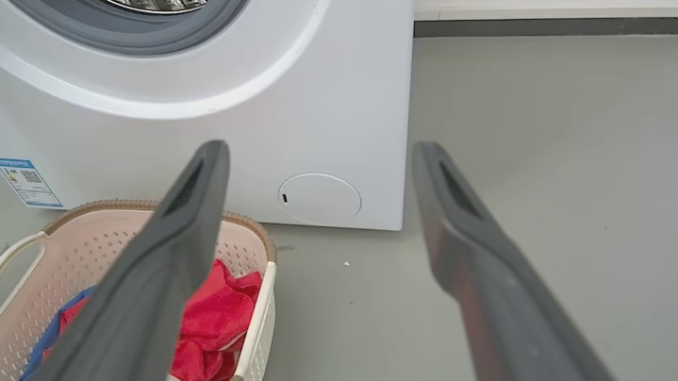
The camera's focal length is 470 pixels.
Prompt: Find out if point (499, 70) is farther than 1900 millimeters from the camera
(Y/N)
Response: N

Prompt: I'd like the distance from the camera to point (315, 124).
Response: Around 53.8 centimeters.

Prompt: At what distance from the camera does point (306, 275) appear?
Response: Estimated at 67.6 centimeters.

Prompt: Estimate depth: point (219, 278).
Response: The depth is 52.7 centimeters.

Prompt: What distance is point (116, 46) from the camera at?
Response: It's roughly 50.4 centimeters from the lens.

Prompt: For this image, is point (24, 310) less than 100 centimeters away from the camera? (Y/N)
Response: Y

